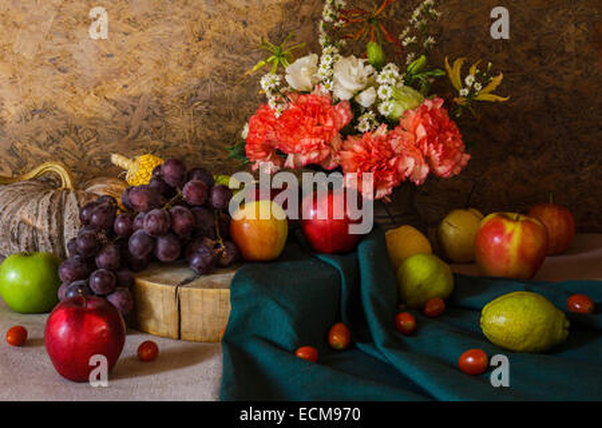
**Question:** What is the Euclidean distance between the pink carnation at (381, 159) and the wood block at (182, 302)? I need it in inches. Round it. Write numbers in words.
**Answer:** ten inches

**Question:** What is the Euclidean distance between the yellow lemon at (523, 323) and the red apple at (83, 336)? I need it in inches. Round it. Write numbers in words.
**Answer:** fifteen inches

**Question:** What is the Euclidean distance between the red carnation at (436, 137) and the bunch of purple grapes at (149, 233)? I need it in inches. Round it. Write numbers in words.
**Answer:** twelve inches

**Question:** Along its longest axis, how long is the bunch of purple grapes? I need it in inches. Round it. Write numbers in words.
**Answer:** seven inches

**Question:** How long would the red carnation at (436, 137) be if I held it up to a ruler? I need it in inches. Round it. Write numbers in words.
**Answer:** three inches

**Question:** Hey, how wide's the pink carnation at (381, 159)? I need it in inches. Round it. Write numbers in words.
**Answer:** three inches

**Question:** Quick check: width of the yellow lemon at (523, 323)? I need it in inches. Round it. Write numbers in words.
**Answer:** two inches

**Question:** I'm about to grab the red apple at (83, 336). How wide is it? I need it in inches. Round it. Write numbers in words.
**Answer:** three inches

